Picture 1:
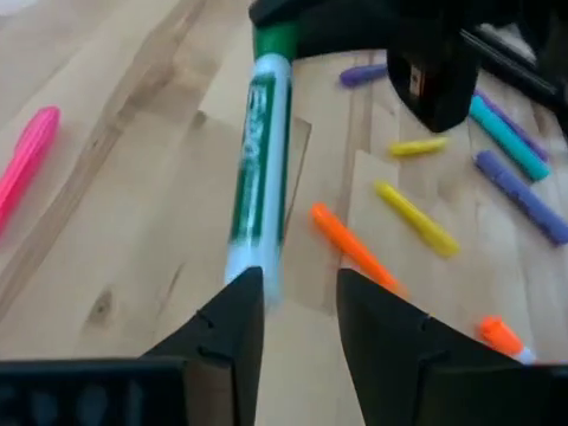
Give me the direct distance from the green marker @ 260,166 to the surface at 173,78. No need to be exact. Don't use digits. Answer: Nineteen centimetres.
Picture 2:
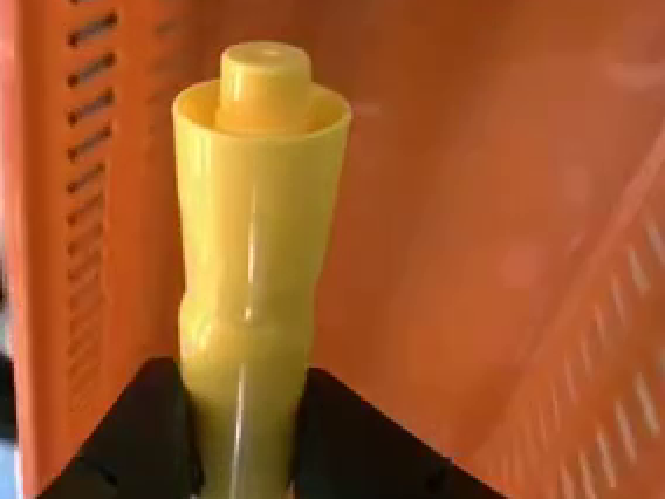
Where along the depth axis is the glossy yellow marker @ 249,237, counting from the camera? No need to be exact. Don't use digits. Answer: Eight centimetres.
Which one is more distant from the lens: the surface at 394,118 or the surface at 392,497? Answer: The surface at 394,118.
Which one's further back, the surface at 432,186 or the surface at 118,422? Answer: The surface at 432,186.
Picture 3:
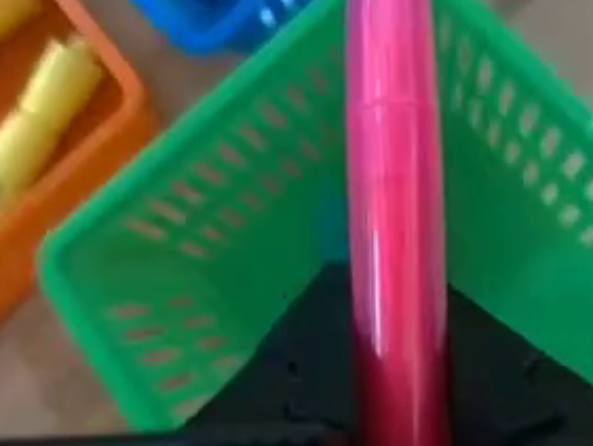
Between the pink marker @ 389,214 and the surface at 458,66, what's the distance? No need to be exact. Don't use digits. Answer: Nine centimetres.
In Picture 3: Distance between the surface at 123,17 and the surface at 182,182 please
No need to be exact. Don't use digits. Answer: Nine centimetres.
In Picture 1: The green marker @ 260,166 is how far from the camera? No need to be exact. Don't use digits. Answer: Thirteen centimetres.
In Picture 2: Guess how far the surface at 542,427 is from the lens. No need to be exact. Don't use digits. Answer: Seventeen centimetres.
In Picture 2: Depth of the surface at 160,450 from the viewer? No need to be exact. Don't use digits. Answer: Eight centimetres.
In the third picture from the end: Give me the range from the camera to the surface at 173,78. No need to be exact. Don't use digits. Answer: Twenty-eight centimetres.
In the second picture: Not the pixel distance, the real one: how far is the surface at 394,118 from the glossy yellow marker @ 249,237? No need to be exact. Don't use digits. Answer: Eight centimetres.
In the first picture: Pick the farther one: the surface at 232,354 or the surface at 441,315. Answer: The surface at 441,315.
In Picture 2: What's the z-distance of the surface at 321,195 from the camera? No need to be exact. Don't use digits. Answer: Eight centimetres.
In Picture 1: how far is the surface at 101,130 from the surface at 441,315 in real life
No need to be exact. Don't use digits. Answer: Twenty-six centimetres.
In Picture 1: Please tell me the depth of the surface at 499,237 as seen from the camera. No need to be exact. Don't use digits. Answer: Thirty-six centimetres.
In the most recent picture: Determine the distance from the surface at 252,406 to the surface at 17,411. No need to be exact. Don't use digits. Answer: Nineteen centimetres.
